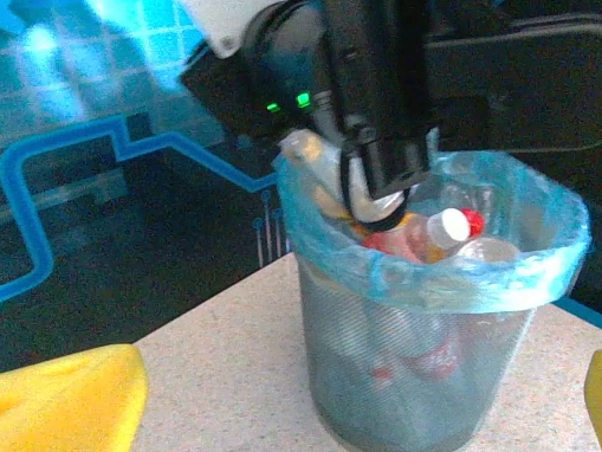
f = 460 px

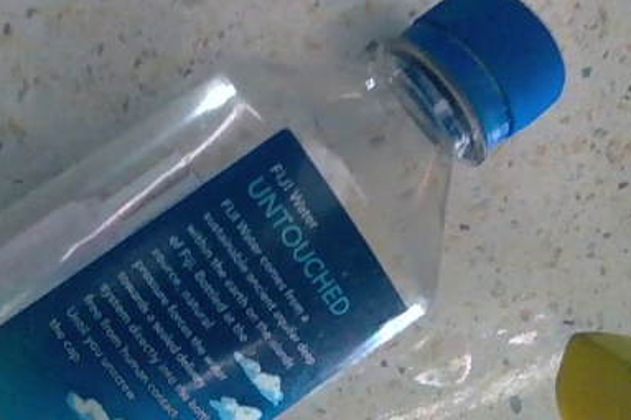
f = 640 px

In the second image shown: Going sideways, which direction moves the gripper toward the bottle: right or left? left
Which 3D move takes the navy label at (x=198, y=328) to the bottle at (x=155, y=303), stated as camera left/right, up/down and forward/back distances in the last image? 0.6 cm to the left, 0.4 cm up, 0.1 cm back
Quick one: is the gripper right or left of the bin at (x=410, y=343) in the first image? left
